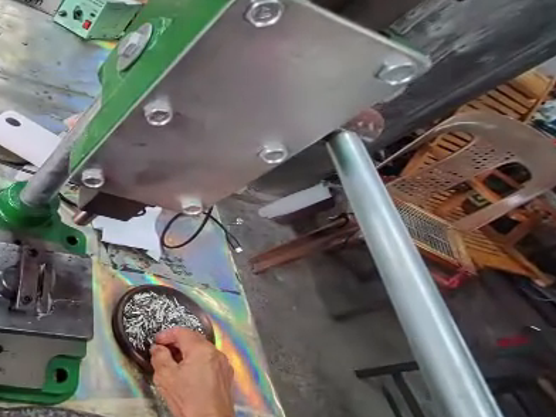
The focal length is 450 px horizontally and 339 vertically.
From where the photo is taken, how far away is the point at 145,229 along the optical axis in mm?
549

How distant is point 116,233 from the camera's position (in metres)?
0.498

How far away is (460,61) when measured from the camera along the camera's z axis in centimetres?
148.3

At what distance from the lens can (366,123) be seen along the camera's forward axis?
270 millimetres

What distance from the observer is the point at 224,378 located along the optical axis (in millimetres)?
390

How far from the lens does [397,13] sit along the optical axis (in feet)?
0.523

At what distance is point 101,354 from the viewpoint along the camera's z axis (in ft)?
1.338

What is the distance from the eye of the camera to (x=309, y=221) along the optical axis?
2181mm

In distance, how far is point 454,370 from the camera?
0.629 ft
